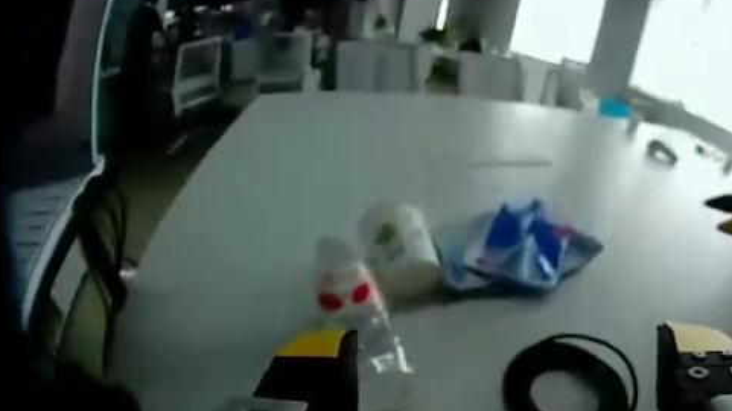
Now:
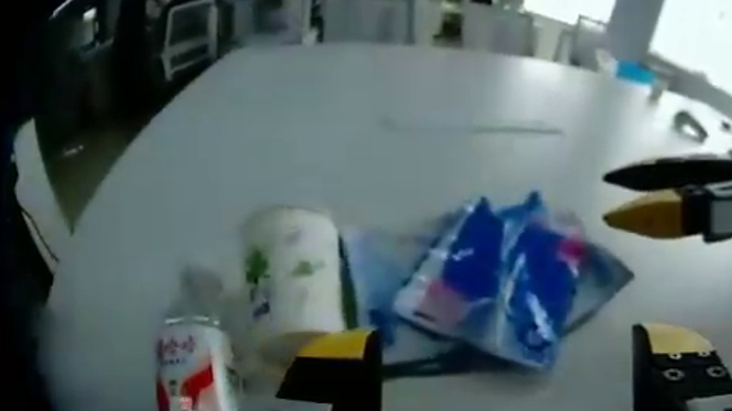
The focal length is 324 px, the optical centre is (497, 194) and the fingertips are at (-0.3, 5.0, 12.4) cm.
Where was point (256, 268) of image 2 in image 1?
[385, 234]
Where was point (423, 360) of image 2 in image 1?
[482, 287]
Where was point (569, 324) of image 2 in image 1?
[563, 273]
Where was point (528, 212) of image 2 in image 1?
[533, 211]
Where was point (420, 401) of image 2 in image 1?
[480, 311]
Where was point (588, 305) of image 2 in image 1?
[574, 263]
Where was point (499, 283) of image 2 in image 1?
[521, 250]
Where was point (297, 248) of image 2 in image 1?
[412, 222]
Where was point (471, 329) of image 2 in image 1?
[508, 269]
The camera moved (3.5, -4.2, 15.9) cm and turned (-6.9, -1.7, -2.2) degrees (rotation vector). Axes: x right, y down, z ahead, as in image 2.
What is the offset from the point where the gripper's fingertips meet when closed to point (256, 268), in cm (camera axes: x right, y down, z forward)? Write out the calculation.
In image 1: (385, 234)
Lens distortion: too large to triangulate
Estimated depth ≈ 13.6 cm
Right of the camera ≈ -13.1 cm
Down from the camera ≈ 4.0 cm
From the fingertips = (right, down, depth) − fingertips = (-13.1, 4.0, 13.6) − (-0.3, 5.0, 12.4) = (-12.8, -1.0, 1.2) cm
Would the fingertips close on that exact spot? no
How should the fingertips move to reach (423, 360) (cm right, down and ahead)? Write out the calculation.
In image 1: (482, 287)
Lens distortion: too large to triangulate
Estimated depth ≈ 16.9 cm
Right of the camera ≈ -4.3 cm
Down from the camera ≈ 9.7 cm
From the fingertips = (right, down, depth) − fingertips = (-4.3, 9.7, 16.9) − (-0.3, 5.0, 12.4) = (-4.0, 4.7, 4.5) cm
Would the fingertips close on that exact spot? no
